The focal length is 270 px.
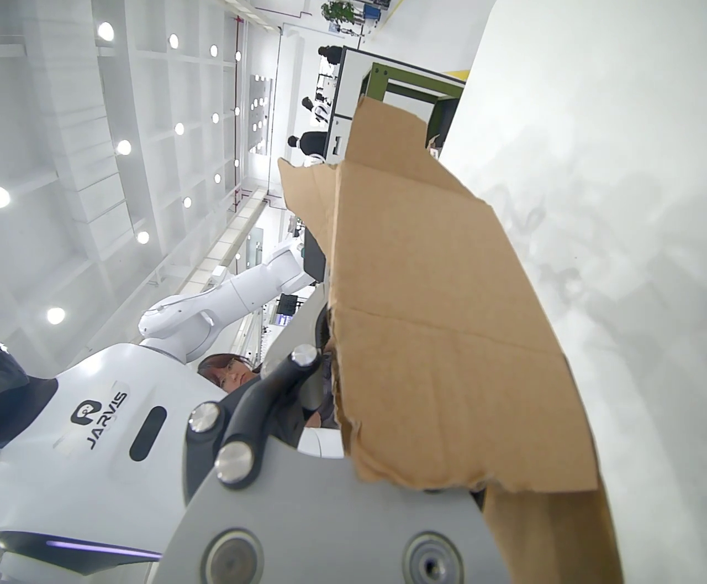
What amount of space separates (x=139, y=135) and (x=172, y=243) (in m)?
2.103

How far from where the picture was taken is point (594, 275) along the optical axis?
9.01 inches

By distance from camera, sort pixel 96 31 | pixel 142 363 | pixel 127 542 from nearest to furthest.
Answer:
pixel 127 542, pixel 142 363, pixel 96 31

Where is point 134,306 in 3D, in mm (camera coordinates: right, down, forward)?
(-3723, 475, 4542)

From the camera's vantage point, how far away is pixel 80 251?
388.5 centimetres

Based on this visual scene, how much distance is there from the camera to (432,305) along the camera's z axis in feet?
0.270

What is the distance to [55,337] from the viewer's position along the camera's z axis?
3.481 metres

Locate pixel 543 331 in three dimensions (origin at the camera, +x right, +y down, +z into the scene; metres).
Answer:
(0.069, 0.018, 0.085)

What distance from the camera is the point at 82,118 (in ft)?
11.043

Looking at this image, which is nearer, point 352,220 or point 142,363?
point 352,220

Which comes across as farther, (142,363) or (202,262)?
(202,262)

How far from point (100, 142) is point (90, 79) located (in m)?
0.855

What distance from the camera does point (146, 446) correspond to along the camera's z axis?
0.317 metres

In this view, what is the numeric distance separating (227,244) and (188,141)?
7.541ft

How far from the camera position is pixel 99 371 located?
357mm

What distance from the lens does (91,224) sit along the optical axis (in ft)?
12.509

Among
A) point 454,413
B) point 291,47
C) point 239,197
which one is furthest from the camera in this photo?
point 239,197

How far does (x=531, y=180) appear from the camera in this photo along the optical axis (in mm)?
317

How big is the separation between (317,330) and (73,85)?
5401 millimetres

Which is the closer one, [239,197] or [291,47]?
[291,47]

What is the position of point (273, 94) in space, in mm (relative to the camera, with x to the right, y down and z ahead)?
(-1706, -4558, 6244)

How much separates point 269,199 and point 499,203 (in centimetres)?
690.0

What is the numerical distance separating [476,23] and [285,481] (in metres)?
2.501
